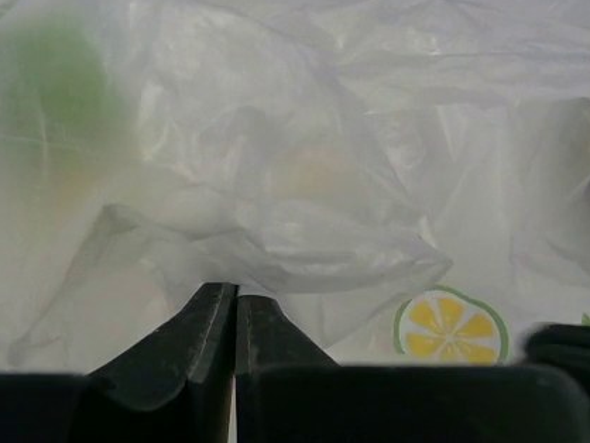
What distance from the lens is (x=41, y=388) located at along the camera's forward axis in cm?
3.2

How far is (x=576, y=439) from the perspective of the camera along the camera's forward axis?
0.03m

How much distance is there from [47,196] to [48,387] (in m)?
0.29

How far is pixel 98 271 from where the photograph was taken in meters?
0.29

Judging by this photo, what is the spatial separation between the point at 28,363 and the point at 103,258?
6.5 cm

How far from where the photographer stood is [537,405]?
0.03 meters

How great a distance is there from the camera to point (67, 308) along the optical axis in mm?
280

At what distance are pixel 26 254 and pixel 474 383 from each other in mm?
285

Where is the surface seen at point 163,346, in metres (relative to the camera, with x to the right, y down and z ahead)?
(-0.022, 0.020, 0.089)

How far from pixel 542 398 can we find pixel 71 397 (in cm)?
2.8

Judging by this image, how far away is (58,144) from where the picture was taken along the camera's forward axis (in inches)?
11.83

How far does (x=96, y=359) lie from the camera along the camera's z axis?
0.28 m

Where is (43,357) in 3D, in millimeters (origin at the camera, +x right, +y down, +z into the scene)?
(-125, 68, 266)

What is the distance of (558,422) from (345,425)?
0.01 meters

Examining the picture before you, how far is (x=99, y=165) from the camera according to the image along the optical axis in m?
0.30

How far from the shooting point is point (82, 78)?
31.6 centimetres

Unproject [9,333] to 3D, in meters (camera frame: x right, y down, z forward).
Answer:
(-0.140, 0.055, 0.261)
